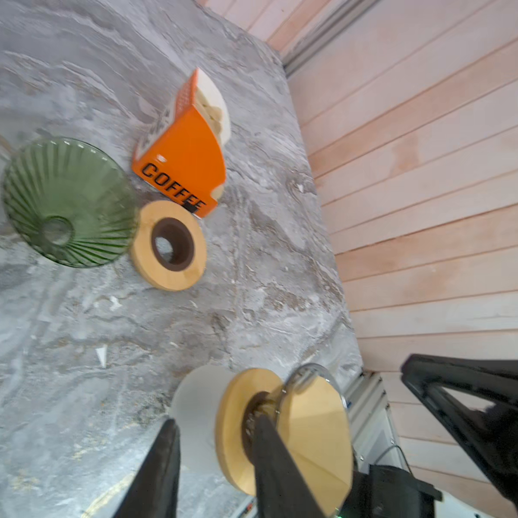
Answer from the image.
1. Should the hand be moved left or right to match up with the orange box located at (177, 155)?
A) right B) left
B
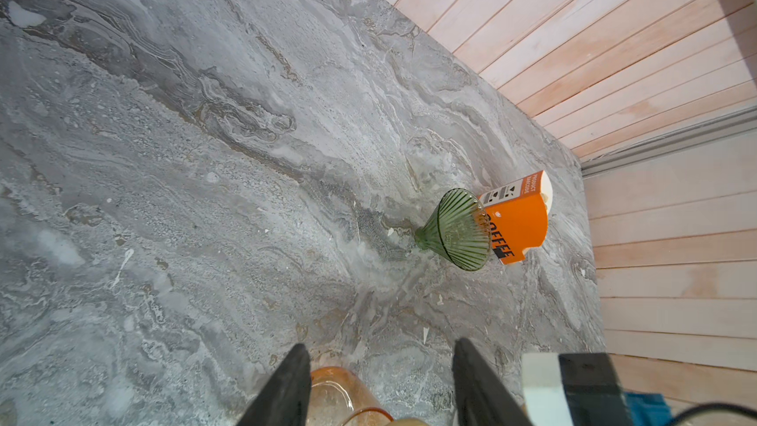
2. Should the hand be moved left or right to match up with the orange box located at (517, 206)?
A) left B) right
B
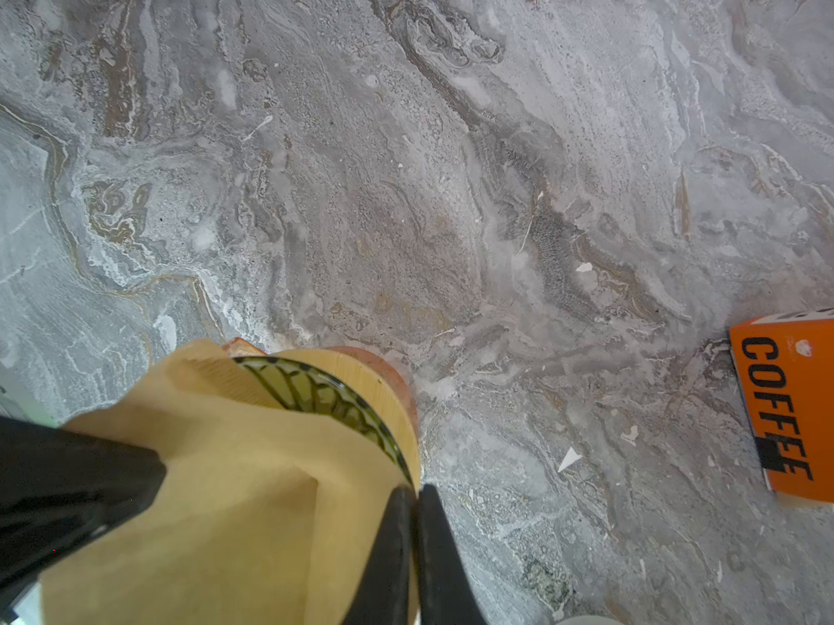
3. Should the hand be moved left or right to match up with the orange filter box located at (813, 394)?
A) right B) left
A
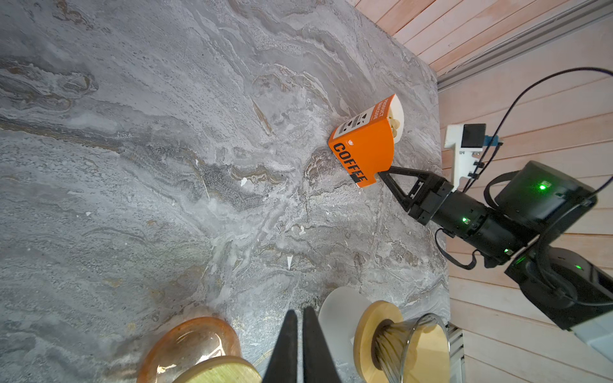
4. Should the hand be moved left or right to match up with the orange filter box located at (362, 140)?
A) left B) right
B
